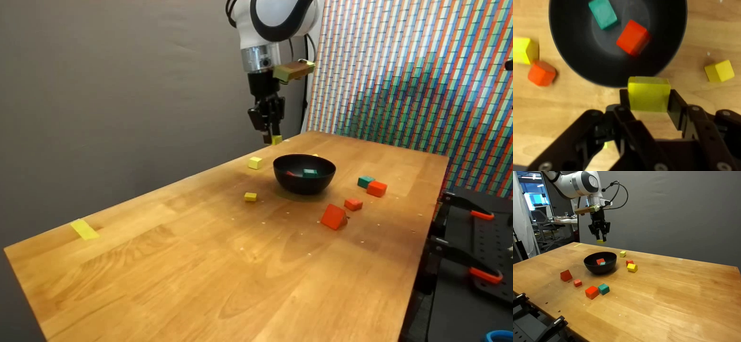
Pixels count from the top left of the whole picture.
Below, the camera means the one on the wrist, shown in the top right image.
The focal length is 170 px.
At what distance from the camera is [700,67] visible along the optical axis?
285 millimetres

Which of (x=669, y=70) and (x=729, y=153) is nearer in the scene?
(x=729, y=153)

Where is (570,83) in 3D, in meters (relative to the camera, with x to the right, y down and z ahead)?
(-0.101, -0.004, 0.305)

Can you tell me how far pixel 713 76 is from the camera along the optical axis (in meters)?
0.276

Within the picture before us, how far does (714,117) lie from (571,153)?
0.099 m

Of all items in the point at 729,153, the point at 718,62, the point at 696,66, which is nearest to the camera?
the point at 729,153

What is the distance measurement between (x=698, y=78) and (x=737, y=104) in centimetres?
7.8

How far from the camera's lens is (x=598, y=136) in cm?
11.5

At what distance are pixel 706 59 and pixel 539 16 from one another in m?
0.279

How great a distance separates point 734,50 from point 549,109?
12.86 inches

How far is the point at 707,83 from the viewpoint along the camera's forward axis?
0.291 metres

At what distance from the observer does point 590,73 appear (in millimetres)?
242

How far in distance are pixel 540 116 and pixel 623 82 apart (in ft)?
0.632

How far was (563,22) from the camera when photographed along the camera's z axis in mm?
236

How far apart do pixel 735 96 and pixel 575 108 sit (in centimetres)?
27.3

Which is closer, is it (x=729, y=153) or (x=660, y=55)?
(x=729, y=153)

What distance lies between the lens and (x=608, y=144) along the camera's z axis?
0.329m

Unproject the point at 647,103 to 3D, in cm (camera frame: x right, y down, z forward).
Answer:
(1.9, 1.7, 16.5)

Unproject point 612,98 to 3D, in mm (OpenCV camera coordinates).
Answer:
(-26, 23, 307)

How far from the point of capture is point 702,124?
0.333 ft

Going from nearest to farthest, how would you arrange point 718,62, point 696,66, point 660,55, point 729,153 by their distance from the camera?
point 729,153
point 660,55
point 718,62
point 696,66

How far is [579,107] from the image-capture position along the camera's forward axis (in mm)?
315

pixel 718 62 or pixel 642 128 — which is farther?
pixel 718 62
